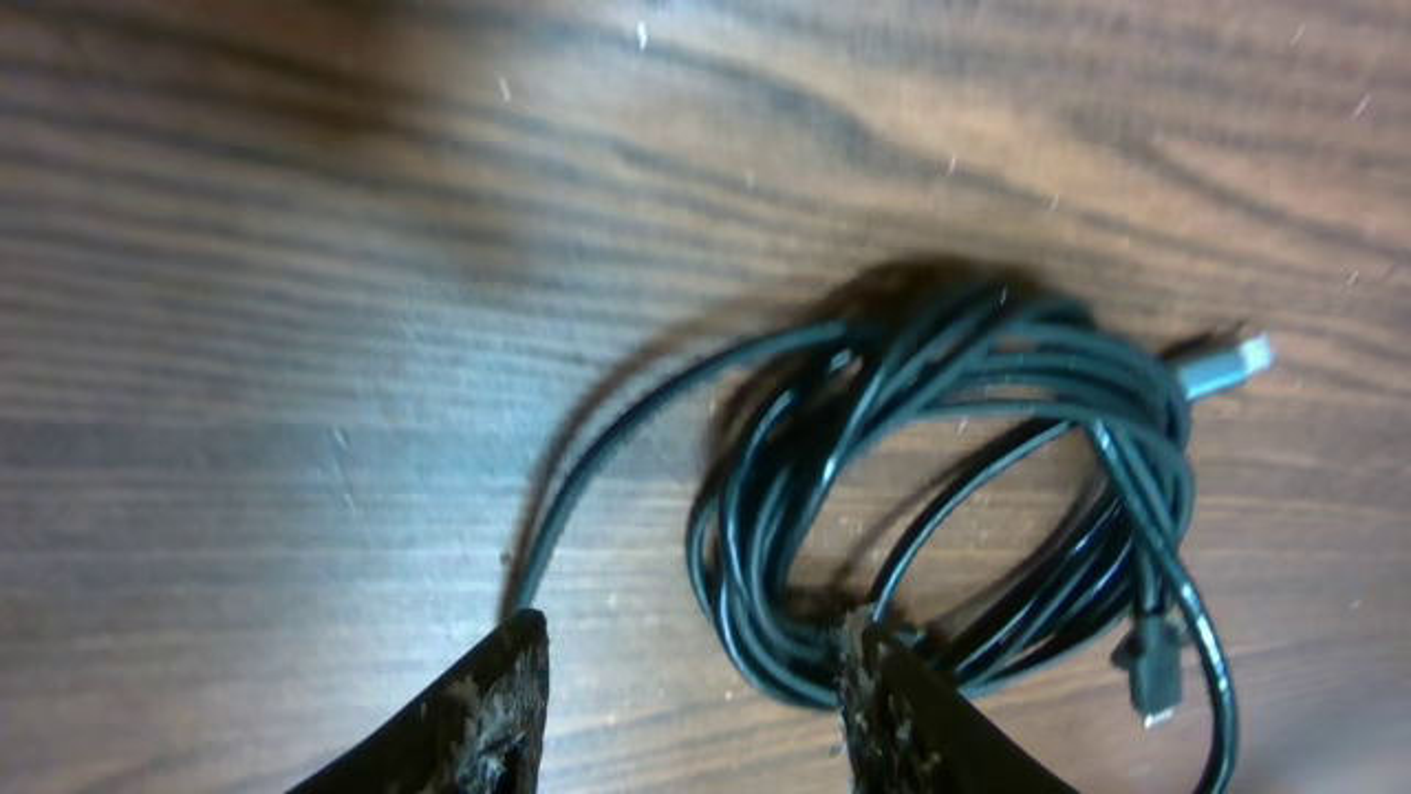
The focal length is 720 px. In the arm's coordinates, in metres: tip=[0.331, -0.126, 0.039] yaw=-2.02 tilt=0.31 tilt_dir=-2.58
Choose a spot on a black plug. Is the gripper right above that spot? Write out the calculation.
Black plug: pixel (1149, 651)
Spot straight below the gripper: (635, 436)
Gap right in the image ~ 0.117 m
Gap up in the image ~ -0.066 m
Image right, in the arm's axes = (cos(yaw), sin(yaw)) = (cos(-2.02), sin(-2.02)) = (-0.434, -0.901)
Image up, in the arm's axes = (-sin(yaw), cos(yaw)) = (0.901, -0.434)
Move = gap right * image right + gap up * image up = 0.117 * (-0.434, -0.901) + (-0.066) * (0.901, -0.434) = (-0.110, -0.077) m
Target = tip + move = (0.331, -0.126) + (-0.110, -0.077) = (0.221, -0.203) m
Length of the move = sqrt((-0.110)**2 + (-0.077)**2) = 0.134 m
Lined up (within 0.02 m)? 0.134 >= 0.02, so no
